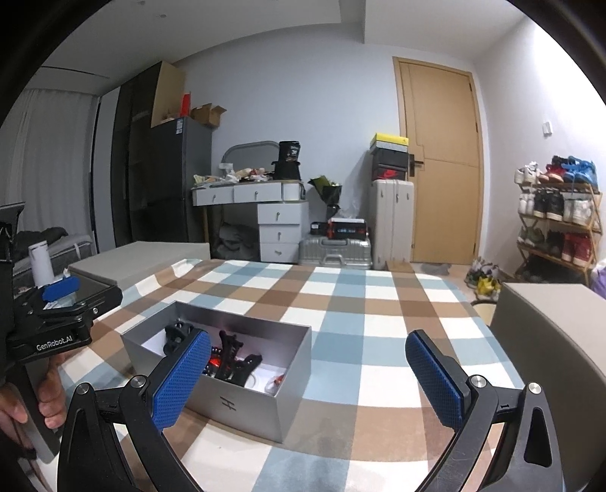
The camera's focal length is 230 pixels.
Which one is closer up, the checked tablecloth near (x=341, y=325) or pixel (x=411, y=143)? The checked tablecloth near (x=341, y=325) is the nearer one.
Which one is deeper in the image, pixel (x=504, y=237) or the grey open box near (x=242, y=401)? It's pixel (x=504, y=237).
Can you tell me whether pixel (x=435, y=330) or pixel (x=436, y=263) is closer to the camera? That would be pixel (x=435, y=330).
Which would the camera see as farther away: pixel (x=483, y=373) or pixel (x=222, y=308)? The farther one is pixel (x=222, y=308).
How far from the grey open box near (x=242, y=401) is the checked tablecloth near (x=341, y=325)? My estimate is 218 millimeters.
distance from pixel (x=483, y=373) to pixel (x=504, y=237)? Roughly 2068 millimeters.
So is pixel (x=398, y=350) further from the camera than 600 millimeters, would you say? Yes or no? No
